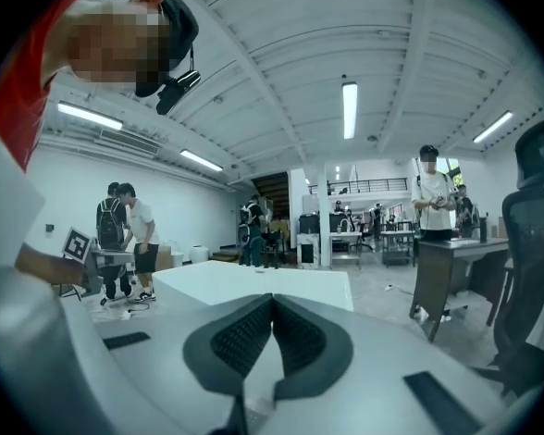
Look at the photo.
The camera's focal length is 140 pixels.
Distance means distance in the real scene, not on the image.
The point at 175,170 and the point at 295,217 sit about three hundred sixty-two centimetres from each other.
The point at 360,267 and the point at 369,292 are one hundred thirty-five centimetres apart.
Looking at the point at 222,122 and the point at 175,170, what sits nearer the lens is the point at 222,122.
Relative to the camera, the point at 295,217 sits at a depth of four hundred nineteen centimetres.
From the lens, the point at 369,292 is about one hundred sixty-two centimetres away.
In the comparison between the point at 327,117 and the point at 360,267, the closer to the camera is the point at 327,117.
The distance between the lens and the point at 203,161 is three hundred centimetres.
